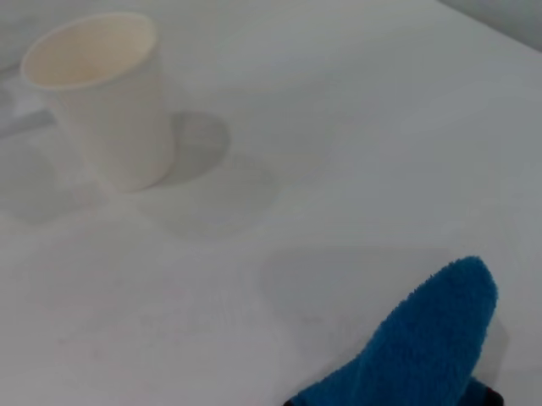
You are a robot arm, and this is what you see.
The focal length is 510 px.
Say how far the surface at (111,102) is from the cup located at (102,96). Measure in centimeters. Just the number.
0.6
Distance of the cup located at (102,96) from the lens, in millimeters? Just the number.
261
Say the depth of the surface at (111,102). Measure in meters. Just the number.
0.266
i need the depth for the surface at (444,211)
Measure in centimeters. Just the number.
28.1
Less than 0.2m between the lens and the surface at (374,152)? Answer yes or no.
No
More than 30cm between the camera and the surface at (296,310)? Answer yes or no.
No
